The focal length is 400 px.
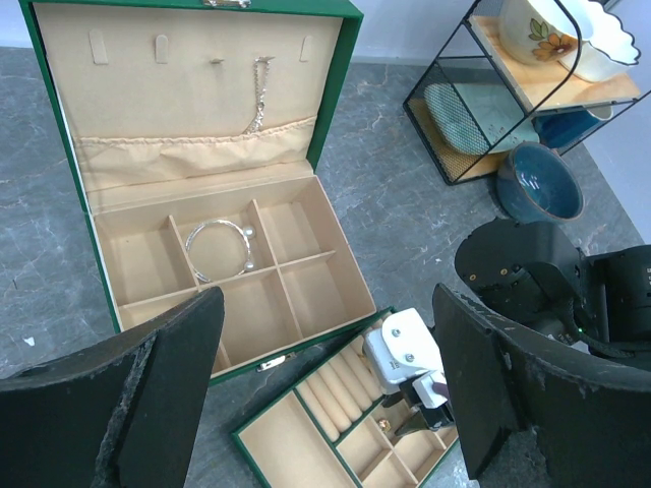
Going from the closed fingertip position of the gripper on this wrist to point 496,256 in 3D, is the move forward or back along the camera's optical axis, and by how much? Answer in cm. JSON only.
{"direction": "forward", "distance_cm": 11.9}

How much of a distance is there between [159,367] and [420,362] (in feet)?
0.669

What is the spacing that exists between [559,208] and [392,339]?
0.491 metres

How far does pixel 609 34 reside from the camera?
21.32 inches

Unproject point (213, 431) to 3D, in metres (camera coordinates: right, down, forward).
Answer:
(-0.107, 0.168, 0.357)

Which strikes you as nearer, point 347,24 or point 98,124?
point 98,124

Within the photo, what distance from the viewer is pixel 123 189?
354mm

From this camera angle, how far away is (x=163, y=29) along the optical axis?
271mm

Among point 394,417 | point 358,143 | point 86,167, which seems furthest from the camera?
point 358,143

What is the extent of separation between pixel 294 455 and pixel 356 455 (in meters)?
0.063

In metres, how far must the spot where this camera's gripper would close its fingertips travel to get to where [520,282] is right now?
0.166

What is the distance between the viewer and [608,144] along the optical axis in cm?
80.4

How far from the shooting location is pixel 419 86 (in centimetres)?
61.4

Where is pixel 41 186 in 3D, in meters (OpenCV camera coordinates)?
(-0.283, -0.057, 0.384)

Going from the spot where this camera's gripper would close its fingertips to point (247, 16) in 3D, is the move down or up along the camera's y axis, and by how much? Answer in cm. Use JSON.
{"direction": "up", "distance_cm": 18.7}

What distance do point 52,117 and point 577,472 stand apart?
51.5 centimetres

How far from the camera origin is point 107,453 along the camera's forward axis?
0.238 ft

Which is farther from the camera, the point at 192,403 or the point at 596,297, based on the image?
the point at 596,297

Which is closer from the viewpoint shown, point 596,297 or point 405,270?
point 596,297

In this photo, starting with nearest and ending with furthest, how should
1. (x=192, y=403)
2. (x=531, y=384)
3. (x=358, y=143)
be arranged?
(x=531, y=384) → (x=192, y=403) → (x=358, y=143)

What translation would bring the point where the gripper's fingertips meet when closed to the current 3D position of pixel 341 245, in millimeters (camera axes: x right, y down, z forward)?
(12, -18, 277)

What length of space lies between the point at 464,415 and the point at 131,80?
1.000 ft

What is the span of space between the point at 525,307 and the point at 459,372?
17.7cm

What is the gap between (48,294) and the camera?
1.150 feet

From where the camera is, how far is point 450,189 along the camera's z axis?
0.606 metres

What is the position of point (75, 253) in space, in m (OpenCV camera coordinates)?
(-0.240, 0.008, 0.371)

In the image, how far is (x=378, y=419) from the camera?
410 mm
